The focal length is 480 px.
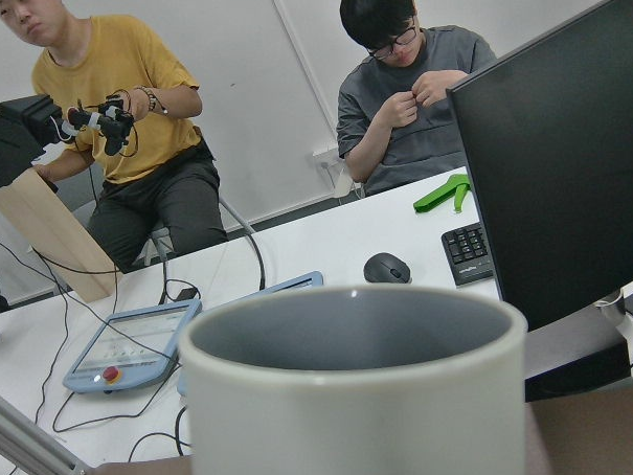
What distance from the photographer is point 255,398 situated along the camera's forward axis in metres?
0.107

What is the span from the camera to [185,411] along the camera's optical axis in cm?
88.6

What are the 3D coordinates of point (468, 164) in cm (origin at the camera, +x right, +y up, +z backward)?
(12.9, 6.2, -41.3)

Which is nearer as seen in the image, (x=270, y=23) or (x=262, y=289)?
(x=262, y=289)

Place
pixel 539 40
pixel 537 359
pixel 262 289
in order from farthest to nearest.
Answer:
1. pixel 262 289
2. pixel 537 359
3. pixel 539 40

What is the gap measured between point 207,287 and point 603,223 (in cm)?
90.7

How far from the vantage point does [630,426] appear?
0.461 metres

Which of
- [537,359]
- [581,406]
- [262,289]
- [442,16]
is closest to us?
[581,406]

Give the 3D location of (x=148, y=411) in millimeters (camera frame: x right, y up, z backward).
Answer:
(-323, -334, -929)

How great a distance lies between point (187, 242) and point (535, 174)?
116.6 centimetres

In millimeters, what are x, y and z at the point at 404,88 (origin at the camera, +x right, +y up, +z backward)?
(261, 443, -1433)

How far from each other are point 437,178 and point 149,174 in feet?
3.263

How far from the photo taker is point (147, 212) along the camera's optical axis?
167.6cm

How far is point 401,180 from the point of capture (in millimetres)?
1374

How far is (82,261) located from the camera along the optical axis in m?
1.322

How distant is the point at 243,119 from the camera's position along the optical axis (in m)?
2.432

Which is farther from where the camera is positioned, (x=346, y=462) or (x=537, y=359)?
(x=537, y=359)

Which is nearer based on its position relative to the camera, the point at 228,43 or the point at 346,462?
the point at 346,462

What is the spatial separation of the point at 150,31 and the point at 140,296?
837 mm

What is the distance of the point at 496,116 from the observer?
0.392m

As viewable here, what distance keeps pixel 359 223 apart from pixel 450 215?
21.6 cm

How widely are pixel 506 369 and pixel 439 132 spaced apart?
4.331 ft

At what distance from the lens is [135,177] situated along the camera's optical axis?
165.2 centimetres
